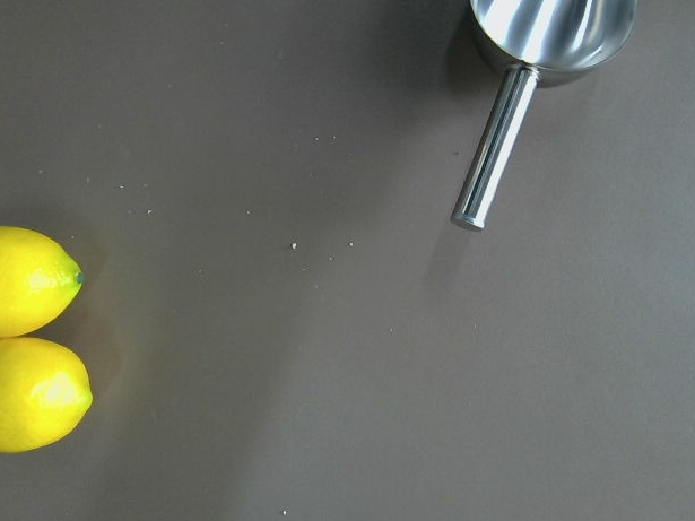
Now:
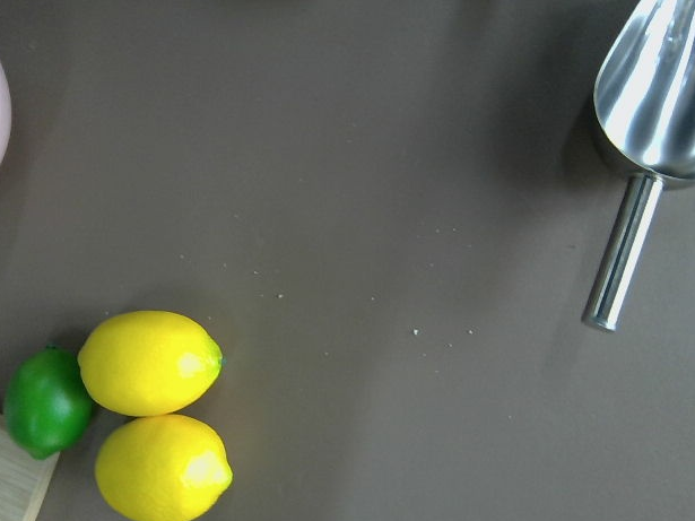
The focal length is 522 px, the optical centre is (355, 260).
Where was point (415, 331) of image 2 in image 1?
[293, 245]
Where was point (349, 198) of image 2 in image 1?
[222, 103]
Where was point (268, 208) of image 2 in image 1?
[133, 115]
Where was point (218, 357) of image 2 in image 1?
[74, 274]
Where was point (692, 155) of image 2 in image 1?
[572, 49]
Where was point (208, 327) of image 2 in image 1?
[69, 245]
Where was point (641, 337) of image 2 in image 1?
[523, 246]
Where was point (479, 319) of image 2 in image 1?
[360, 231]
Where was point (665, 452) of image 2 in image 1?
[546, 362]
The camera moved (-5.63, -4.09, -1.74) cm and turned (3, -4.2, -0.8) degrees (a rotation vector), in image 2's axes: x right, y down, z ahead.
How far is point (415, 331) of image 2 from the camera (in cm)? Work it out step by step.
In image 1: (293, 245)
Lens distortion: small
With the camera's turn undone = (293, 245) rotated by (-3, 4.2, 0.8) degrees = (332, 272)
Disparity in x = 332 - 415 = -83 px
Pixels from centre = 332 - 355 = -23 px
Depth = (focal length × move right - pixels from centre × move ahead) / disparity = (522 × (-5.63) - (-23) × (-1.74)) / (-83) = (-2938.86 - 40.02) / (-83) = -2978.88 / (-83) = 35.9 cm
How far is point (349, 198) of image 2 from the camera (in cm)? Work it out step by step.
In image 1: (222, 103)
Lens distortion: small
With the camera's turn undone = (222, 103) rotated by (-3, 4.2, 0.8) degrees = (266, 133)
Disparity in x = 266 - 349 = -83 px
Pixels from centre = 266 - 355 = -89 px
Depth = (focal length × move right - pixels from centre × move ahead) / disparity = (522 × (-5.63) - (-89) × (-1.74)) / (-83) = (-2938.86 - 154.86) / (-83) = -3093.72 / (-83) = 37.3 cm
